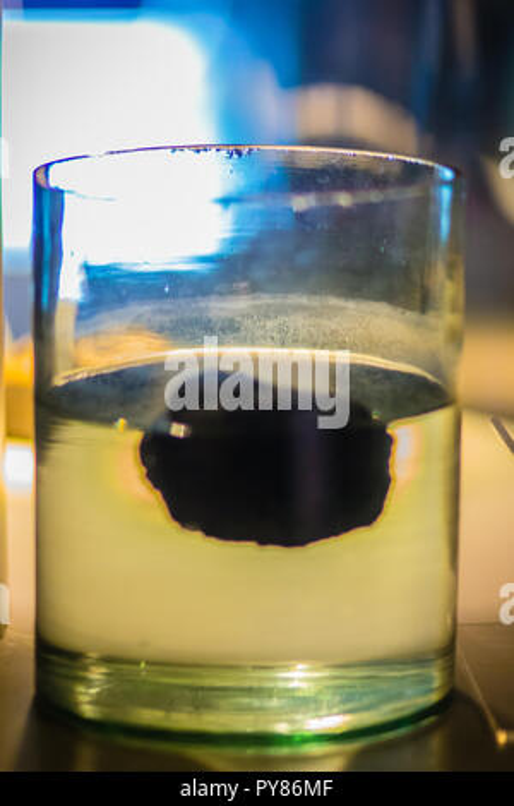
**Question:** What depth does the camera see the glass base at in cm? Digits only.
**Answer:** 27.0

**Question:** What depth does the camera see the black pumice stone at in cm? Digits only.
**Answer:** 27.1

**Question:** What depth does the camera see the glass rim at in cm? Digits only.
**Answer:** 28.0

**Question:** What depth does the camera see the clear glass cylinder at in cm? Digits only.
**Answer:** 27.2

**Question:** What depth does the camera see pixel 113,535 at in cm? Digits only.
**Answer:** 27.9

